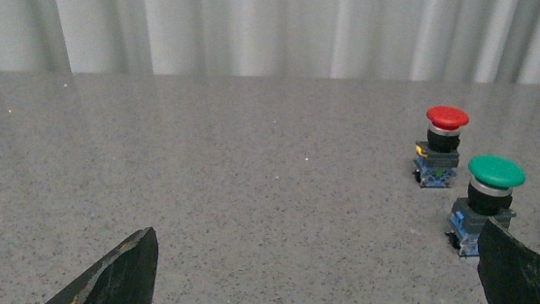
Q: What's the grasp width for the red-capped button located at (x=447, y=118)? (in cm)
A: 3
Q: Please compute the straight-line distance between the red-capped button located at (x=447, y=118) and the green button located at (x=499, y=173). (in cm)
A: 9
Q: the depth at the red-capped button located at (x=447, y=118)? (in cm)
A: 36
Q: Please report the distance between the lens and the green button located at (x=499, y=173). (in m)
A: 0.28
